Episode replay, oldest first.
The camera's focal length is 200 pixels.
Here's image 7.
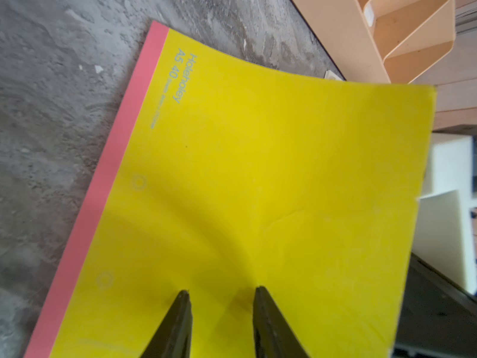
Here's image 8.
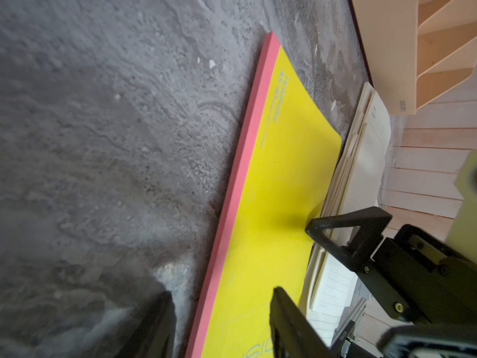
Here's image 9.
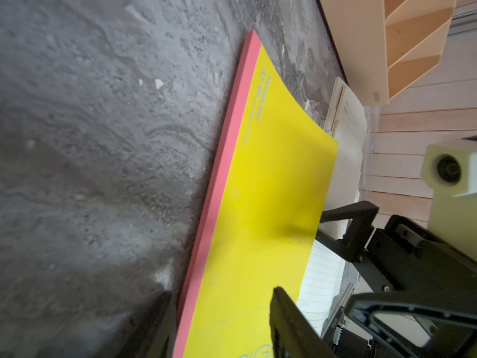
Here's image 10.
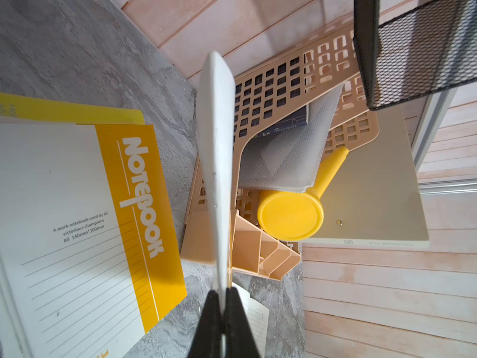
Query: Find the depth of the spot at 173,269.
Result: roughly 23.5 centimetres
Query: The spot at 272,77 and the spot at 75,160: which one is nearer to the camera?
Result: the spot at 75,160
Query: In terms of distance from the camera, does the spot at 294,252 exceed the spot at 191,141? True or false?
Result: true
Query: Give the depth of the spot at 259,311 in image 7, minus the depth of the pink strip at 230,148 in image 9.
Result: -2.5 centimetres
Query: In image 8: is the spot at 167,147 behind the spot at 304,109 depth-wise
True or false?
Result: false
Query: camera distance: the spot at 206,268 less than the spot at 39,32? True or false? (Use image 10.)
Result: false
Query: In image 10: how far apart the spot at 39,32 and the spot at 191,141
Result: roughly 20.9 centimetres
